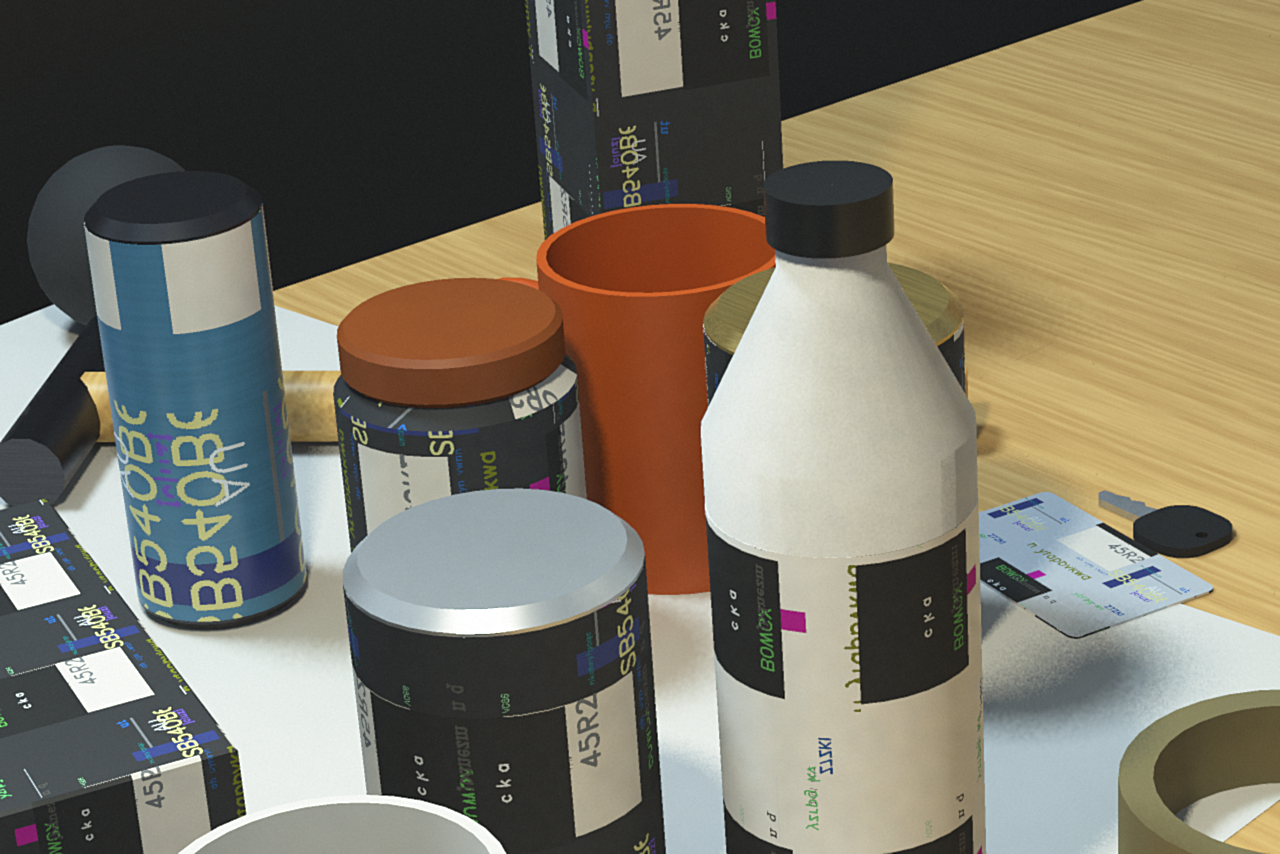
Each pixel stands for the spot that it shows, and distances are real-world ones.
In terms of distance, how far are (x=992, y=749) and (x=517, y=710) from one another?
18.8 centimetres

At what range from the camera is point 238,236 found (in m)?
0.944

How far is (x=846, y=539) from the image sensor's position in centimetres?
74.3

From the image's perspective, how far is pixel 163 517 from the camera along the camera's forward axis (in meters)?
0.973

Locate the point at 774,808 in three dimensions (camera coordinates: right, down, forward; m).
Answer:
(0.033, 0.093, 0.780)

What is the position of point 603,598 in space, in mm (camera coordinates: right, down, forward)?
(-9, 41, 761)

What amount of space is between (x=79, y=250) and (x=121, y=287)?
0.785 ft

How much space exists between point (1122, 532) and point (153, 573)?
0.995 feet

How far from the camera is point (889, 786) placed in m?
0.771

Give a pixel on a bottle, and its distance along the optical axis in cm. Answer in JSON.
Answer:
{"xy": [844, 548], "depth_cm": 74.4}

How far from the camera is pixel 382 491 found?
92.5cm

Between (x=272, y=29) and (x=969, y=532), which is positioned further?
(x=272, y=29)

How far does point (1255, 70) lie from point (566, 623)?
75.0 centimetres

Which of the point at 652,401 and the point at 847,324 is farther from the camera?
the point at 652,401

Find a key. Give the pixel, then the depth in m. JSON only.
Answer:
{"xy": [1172, 526], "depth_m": 1.007}

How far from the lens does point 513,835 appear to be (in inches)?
30.43

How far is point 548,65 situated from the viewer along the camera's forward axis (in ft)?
3.753

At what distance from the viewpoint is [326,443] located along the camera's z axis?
111.3 centimetres

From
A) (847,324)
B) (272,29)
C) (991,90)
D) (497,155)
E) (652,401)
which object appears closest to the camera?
(847,324)
